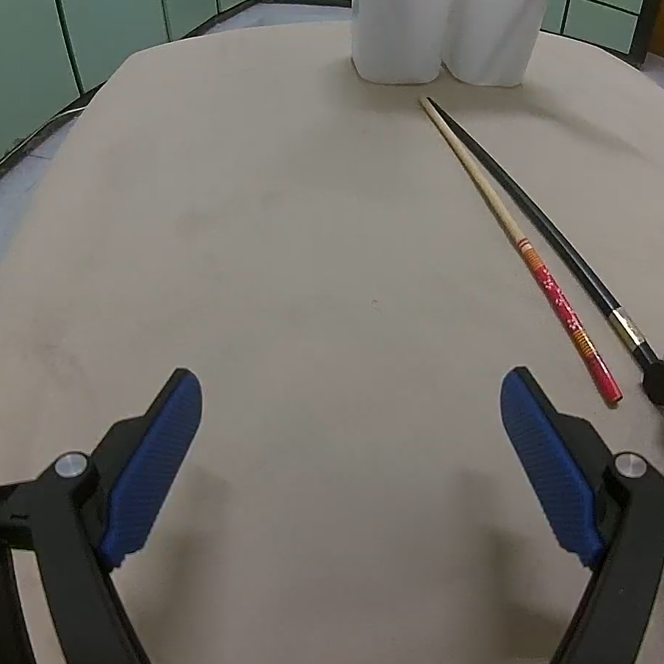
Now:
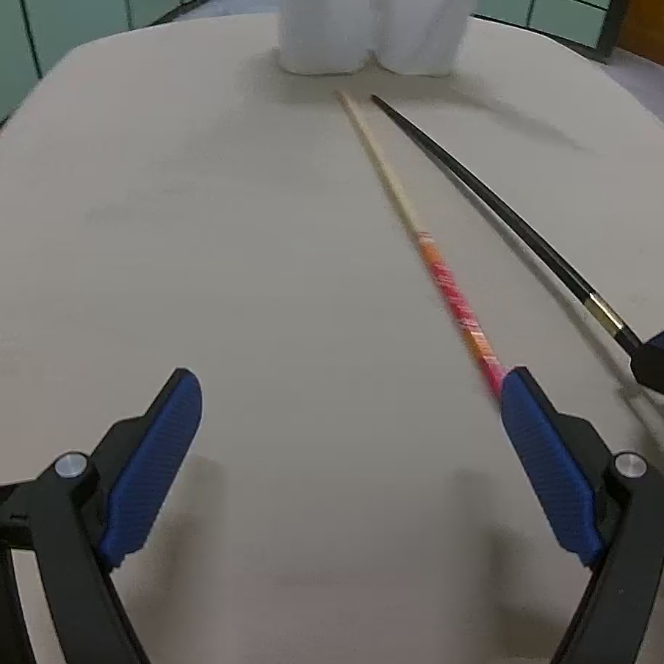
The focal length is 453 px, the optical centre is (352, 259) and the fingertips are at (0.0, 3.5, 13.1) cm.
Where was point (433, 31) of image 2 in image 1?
[505, 44]
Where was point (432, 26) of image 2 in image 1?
[503, 38]
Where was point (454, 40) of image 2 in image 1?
[525, 52]
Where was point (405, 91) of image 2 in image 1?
[480, 101]
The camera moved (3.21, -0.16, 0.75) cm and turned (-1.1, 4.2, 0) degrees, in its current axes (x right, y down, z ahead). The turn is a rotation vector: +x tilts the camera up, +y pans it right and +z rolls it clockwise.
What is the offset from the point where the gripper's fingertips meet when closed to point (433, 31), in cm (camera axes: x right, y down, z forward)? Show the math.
Match in image 1: (505, 44)
Lens distortion: too large to triangulate
Depth ≈ 28.7 cm
Right of the camera ≈ 5.7 cm
Down from the camera ≈ -16.0 cm
Offset = (right, down, depth) - fingertips = (5.7, -16.0, 28.7) - (0.0, 3.5, 13.1) = (5.7, -19.5, 15.6) cm
Would the fingertips close on that exact spot? no
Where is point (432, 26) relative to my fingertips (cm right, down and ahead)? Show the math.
Match in image 1: (503, 38)
Lens distortion: too large to triangulate
Depth ≈ 28.3 cm
Right of the camera ≈ 5.5 cm
Down from the camera ≈ -16.3 cm
Offset = (right, down, depth) - fingertips = (5.5, -16.3, 28.3) - (0.0, 3.5, 13.1) = (5.5, -19.8, 15.2) cm
Would the fingertips close on that exact spot? no
